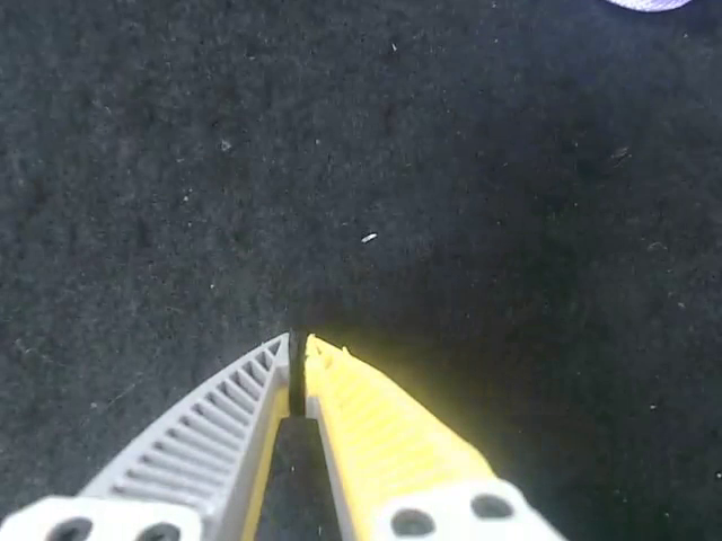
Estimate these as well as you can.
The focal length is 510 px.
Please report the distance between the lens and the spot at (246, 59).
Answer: 0.160 m
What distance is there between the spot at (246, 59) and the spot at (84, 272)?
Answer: 0.081 m
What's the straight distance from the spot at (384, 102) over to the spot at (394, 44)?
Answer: 0.019 m
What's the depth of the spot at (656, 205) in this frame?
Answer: 0.151 m
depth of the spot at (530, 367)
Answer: 0.145 m
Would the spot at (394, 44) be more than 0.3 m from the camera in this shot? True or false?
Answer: False
